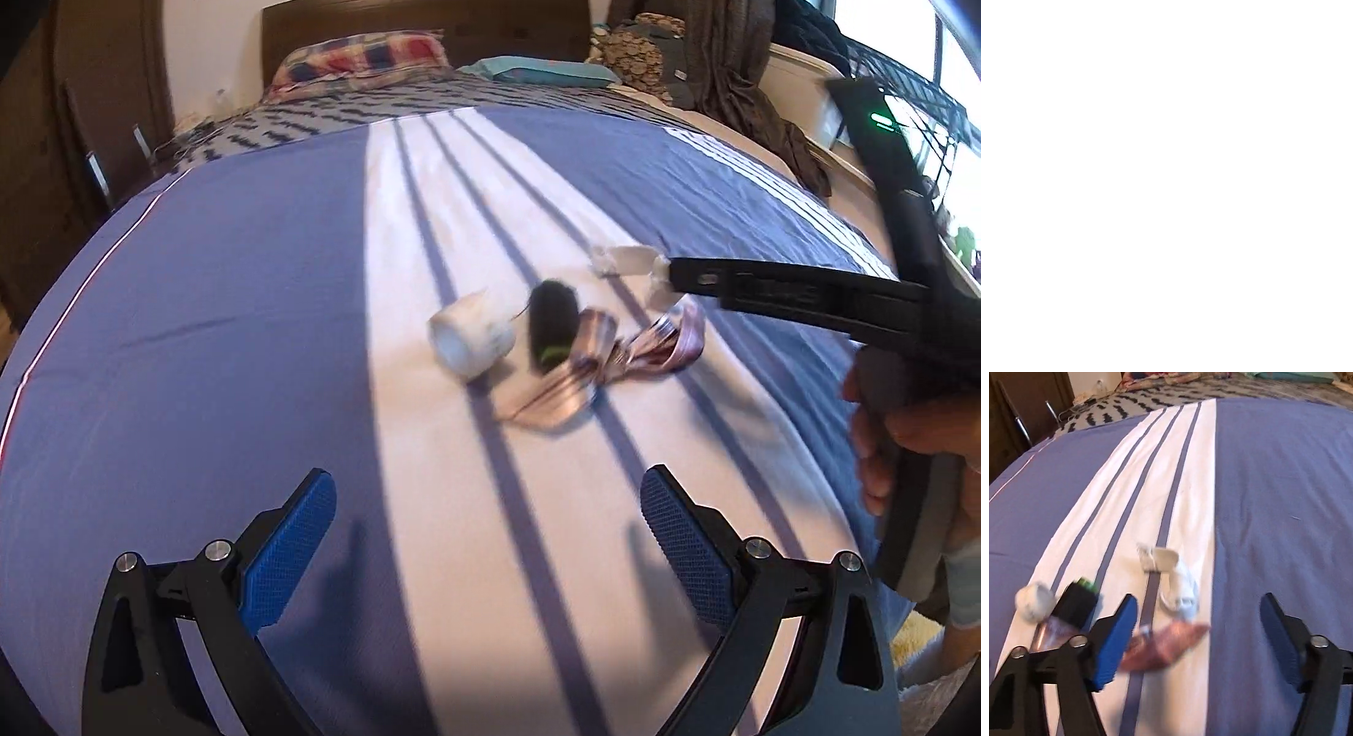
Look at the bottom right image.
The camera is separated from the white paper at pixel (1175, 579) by 150mm.
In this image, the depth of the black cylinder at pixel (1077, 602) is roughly 151mm.
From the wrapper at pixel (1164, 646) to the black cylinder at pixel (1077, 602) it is 70mm.
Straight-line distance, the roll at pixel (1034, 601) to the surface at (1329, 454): 407mm.
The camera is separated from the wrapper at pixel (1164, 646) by 136mm.
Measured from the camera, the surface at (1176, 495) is 245mm away.
